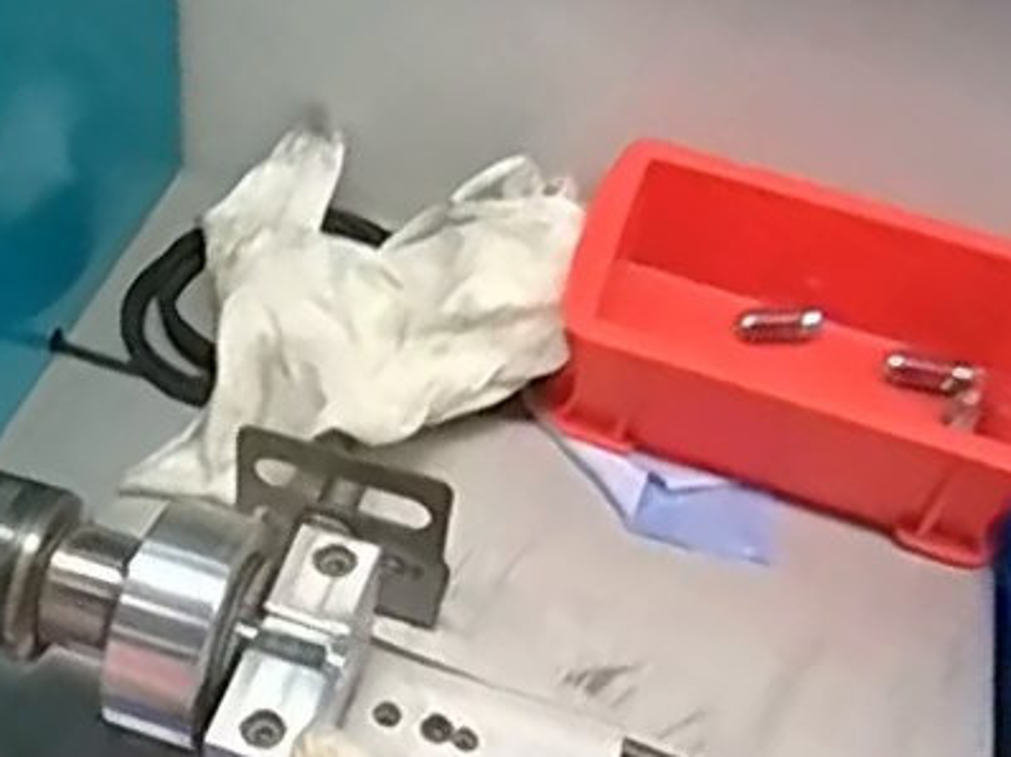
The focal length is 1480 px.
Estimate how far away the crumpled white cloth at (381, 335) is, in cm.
49.4
